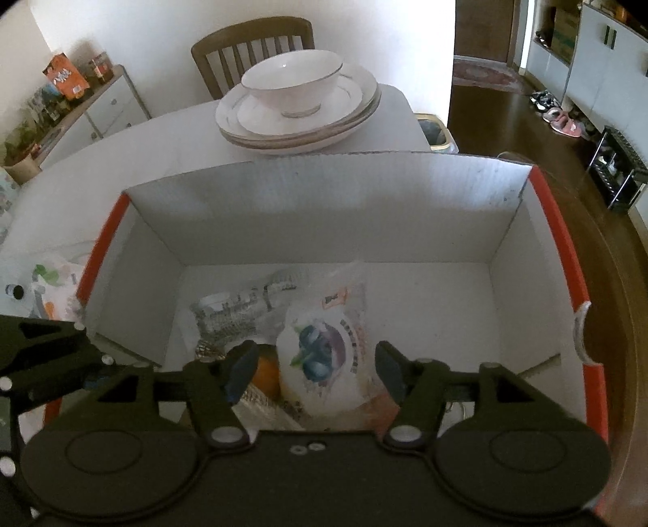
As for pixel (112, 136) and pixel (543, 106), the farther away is pixel (543, 106).
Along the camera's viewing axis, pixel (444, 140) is 101.1 centimeters out.
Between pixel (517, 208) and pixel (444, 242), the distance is 6.2 centimeters.
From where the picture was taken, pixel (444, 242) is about 20.6 centimeters away.
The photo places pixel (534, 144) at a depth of 132.9 centimeters.
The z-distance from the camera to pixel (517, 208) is 15.9 centimeters.
